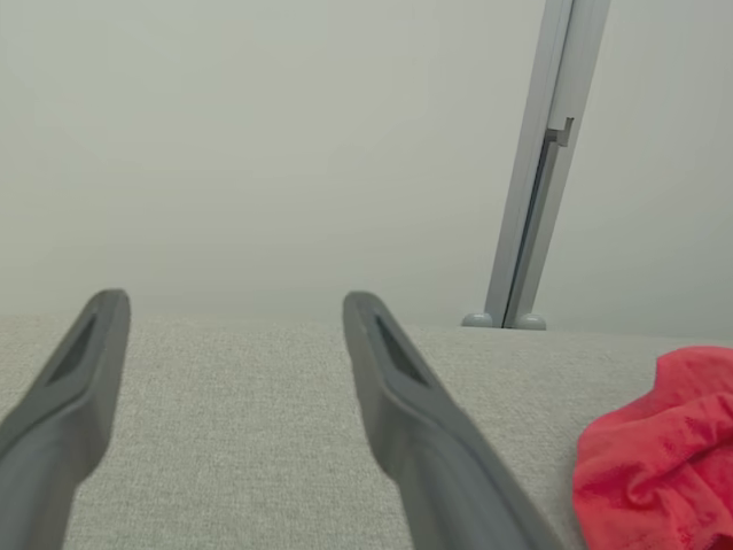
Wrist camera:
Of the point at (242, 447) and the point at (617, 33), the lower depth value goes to the point at (242, 447).
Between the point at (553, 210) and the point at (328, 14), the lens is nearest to the point at (328, 14).
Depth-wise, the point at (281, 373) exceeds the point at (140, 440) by 8 centimetres.
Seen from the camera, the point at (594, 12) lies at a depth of 68 centimetres.
